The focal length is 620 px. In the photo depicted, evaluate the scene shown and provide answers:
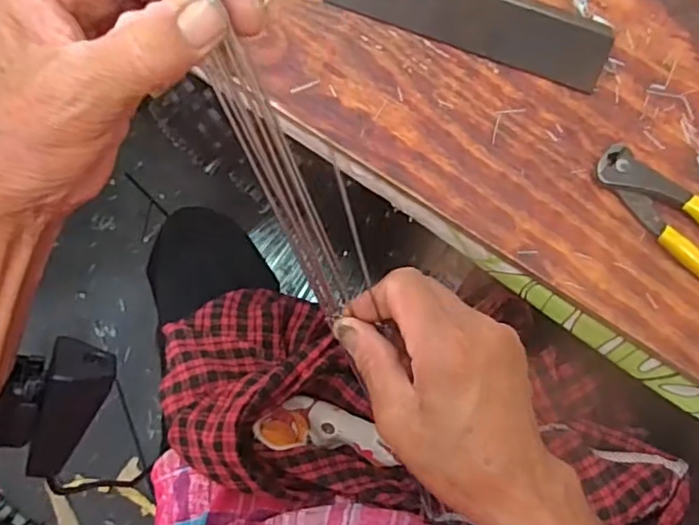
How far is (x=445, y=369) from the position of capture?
0.894 feet

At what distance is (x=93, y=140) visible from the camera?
235 millimetres

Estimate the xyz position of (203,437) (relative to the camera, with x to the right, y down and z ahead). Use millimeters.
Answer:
(-112, 136, 486)

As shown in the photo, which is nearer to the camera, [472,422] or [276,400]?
[472,422]

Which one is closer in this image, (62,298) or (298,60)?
(298,60)

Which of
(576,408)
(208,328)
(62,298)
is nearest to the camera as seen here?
(576,408)

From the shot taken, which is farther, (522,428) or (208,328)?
(208,328)

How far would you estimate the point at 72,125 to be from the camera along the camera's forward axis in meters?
0.22

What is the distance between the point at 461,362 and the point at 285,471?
27.5cm

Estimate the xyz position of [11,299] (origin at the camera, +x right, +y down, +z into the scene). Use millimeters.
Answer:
(-143, 17, 280)

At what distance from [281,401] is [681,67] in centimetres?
38.6

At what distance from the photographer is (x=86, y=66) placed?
0.711 ft

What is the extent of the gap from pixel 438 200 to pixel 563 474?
194 mm

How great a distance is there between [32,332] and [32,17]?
40.30 inches

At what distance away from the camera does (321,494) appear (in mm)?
517

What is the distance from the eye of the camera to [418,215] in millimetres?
436

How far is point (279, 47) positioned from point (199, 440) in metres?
0.30

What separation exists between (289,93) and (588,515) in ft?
1.04

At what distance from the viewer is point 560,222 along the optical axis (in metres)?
0.40

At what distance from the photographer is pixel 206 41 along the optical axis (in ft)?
0.74

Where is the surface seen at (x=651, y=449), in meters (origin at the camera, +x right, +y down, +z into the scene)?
(0.249, 0.154, 0.479)

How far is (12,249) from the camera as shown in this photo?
0.27 m

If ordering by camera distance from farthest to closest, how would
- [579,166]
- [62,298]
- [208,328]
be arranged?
[62,298]
[208,328]
[579,166]
